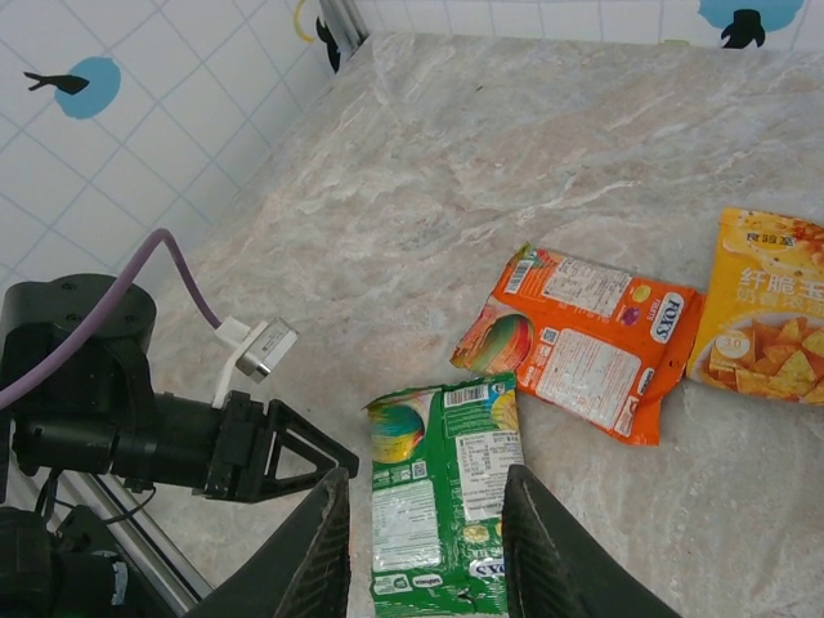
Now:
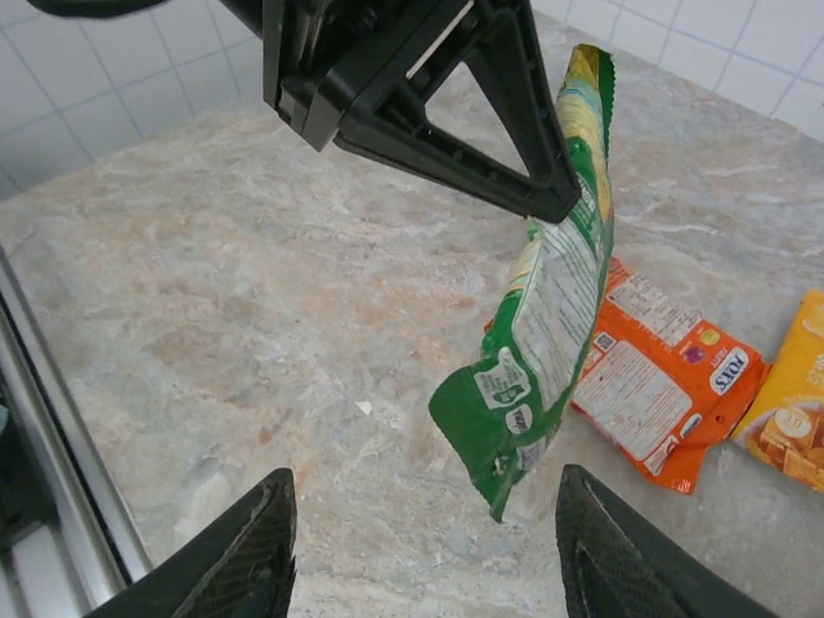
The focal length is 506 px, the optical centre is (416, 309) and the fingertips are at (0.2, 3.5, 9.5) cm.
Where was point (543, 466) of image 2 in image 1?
[535, 460]
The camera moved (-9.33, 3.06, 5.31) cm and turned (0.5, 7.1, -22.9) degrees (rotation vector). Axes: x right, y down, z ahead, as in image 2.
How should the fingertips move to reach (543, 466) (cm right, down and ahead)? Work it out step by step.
In image 1: (535, 460)
Lens distortion: small
Corrected for the turn = (535, 460) rotated by (-0.5, -7.1, 22.9) degrees = (405, 484)
Parallax in x = 405 - 543 = -138 px
Pixels from centre = 405 - 416 = -11 px
Depth = (focal length × move right - pixels from centre × move ahead) / parallax = (506 × (-9.33) - (-11) × 5.31) / (-138) = (-4720.98 - (-58.41)) / (-138) = -4662.57 / (-138) = 33.8 cm
Right of the camera = (x - centre x) × depth / focal length = (543 - 416) × 33.8 / 506 = 8.5 cm
Down from the camera = (y - centre y) × depth / focal length = (466 - 309) × 33.8 / 506 = 10.5 cm
From the fingertips = (right, down, depth) - fingertips = (8.5, 10.5, 33.8) - (0.2, 3.5, 9.5) = (8.3, 7.0, 24.3) cm
Is that point where the fingertips would close? no
